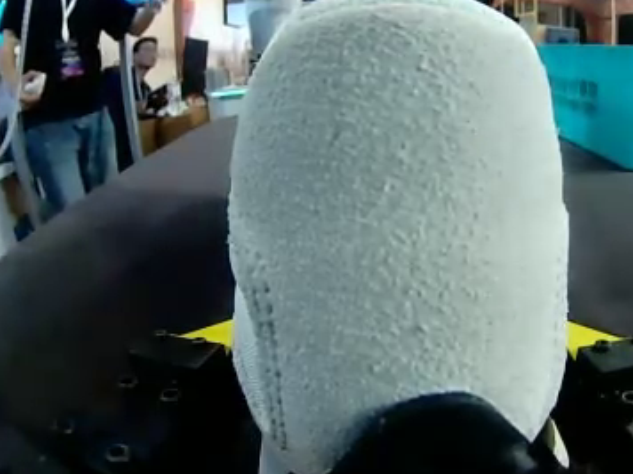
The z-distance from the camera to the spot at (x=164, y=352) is 0.085 m.
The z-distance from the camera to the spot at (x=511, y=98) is 0.054 m.
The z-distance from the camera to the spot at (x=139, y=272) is 0.240 m.
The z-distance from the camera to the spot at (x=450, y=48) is 0.052 m.
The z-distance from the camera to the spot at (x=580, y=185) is 0.286 m.
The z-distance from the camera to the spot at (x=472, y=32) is 0.052 m.
